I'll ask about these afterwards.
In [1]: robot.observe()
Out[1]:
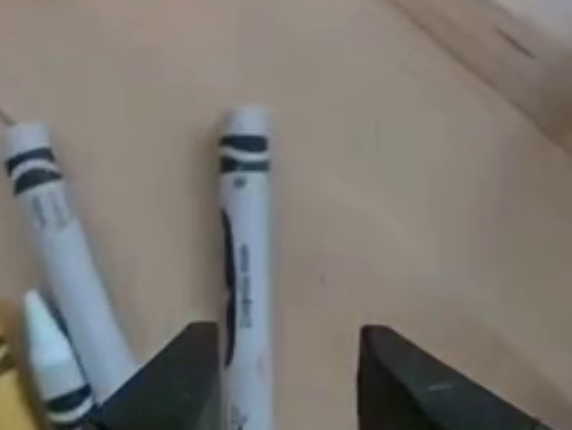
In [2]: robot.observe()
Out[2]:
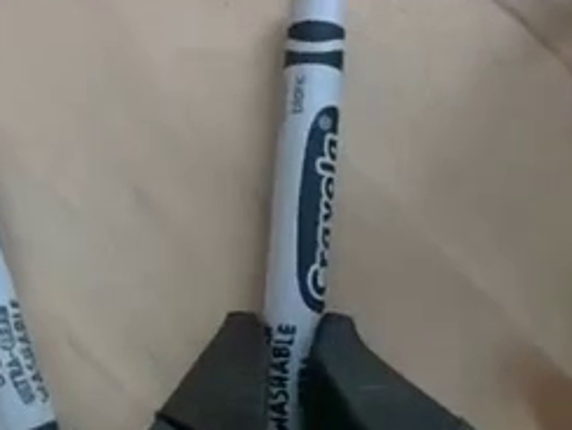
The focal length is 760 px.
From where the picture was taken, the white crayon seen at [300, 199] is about eleven centimetres away.
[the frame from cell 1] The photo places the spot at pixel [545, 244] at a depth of fourteen centimetres.
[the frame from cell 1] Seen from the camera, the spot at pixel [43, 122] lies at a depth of fourteen centimetres.
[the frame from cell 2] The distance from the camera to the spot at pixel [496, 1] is twelve centimetres.
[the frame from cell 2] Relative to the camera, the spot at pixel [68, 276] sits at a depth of eleven centimetres.
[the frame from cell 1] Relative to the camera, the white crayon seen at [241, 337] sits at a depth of thirteen centimetres.
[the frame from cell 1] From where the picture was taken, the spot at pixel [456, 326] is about fourteen centimetres away.
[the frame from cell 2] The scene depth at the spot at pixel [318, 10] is eleven centimetres.
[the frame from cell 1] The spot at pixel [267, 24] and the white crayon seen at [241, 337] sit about six centimetres from each other.
